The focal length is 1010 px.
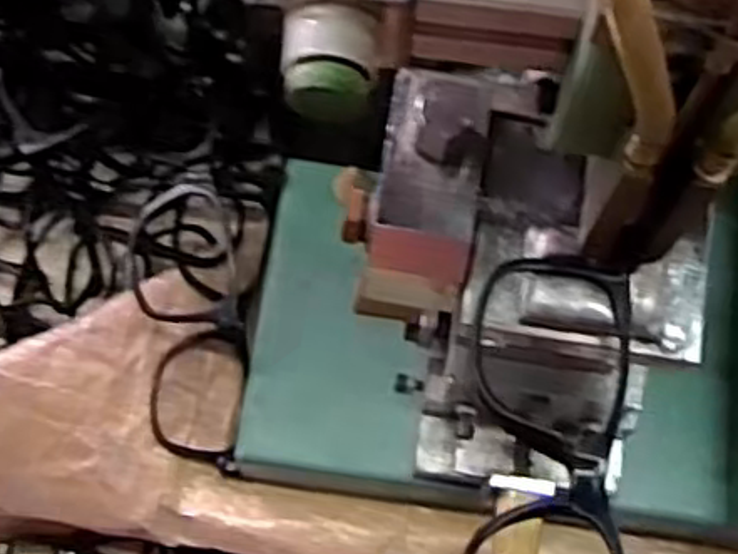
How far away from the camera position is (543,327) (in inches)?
12.03

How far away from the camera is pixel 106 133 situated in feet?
1.621

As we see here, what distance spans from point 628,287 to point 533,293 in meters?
0.028

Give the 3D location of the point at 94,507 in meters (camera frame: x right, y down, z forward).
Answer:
(-0.127, 0.107, 0.459)

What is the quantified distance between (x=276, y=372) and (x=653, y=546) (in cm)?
19.0

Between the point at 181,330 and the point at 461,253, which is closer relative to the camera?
the point at 461,253

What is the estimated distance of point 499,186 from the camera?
325 mm

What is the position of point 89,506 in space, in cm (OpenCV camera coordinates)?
(-12.9, 10.6, 45.8)

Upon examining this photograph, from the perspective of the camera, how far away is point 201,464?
1.514 ft

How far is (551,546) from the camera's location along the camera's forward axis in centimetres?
45.3

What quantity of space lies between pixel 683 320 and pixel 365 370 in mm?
169

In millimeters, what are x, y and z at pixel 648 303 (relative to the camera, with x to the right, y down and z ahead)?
(83, 8, 304)

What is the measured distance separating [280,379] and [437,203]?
0.535 ft

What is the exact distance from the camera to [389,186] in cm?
31.2

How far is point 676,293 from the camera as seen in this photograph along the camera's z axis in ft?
1.033

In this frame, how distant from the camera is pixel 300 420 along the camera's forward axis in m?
0.437

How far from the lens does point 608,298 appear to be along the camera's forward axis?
0.302 meters

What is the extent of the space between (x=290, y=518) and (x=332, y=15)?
280mm

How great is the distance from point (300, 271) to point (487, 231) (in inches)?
6.25
